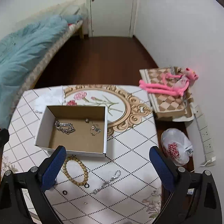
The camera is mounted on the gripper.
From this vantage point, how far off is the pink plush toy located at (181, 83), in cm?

It's roughly 63.5 centimeters from the lens.

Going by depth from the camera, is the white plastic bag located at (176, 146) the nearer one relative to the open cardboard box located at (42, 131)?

No.

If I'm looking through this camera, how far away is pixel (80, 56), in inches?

That's 52.3 inches.

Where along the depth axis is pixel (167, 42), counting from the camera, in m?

0.846 meters.

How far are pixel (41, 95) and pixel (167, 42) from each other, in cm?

120.7 centimeters

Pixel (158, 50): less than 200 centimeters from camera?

Yes.

